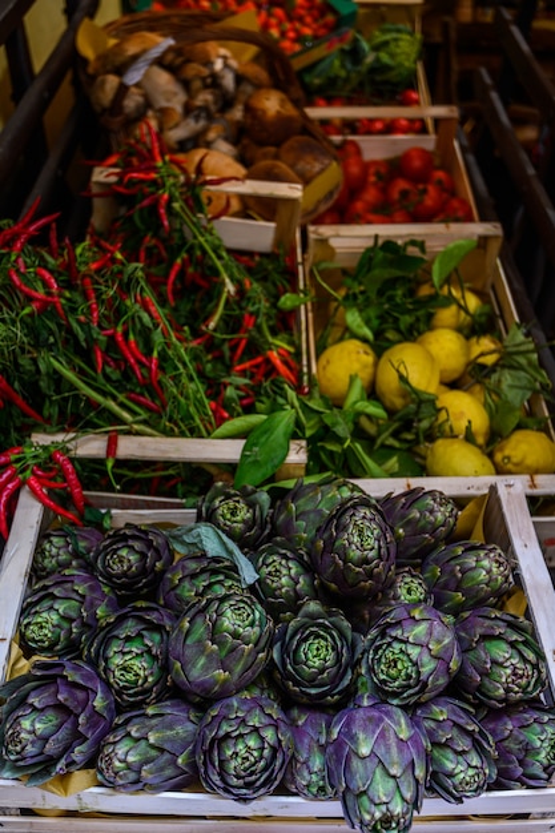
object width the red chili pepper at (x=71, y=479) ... 1 centimetre
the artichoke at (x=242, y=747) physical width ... 8 centimetres
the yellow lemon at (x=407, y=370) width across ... 7 centimetres
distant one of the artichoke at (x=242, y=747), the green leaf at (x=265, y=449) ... the green leaf
